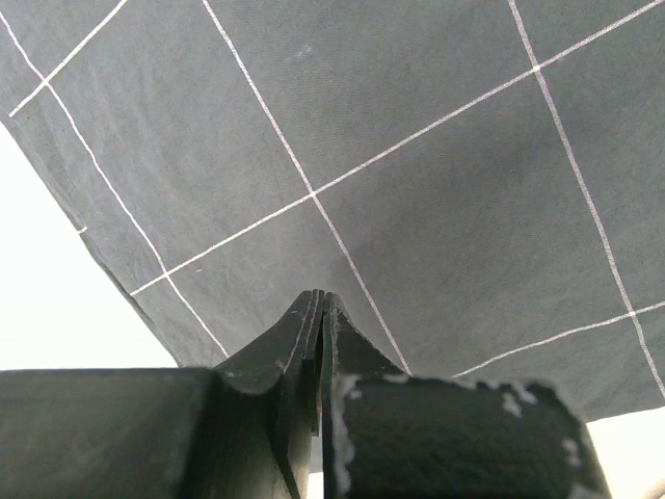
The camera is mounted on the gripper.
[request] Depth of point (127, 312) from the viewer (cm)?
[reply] roughly 22.1 cm
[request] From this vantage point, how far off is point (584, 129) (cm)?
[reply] roughly 13.0 cm
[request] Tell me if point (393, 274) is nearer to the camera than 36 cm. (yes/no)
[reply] yes
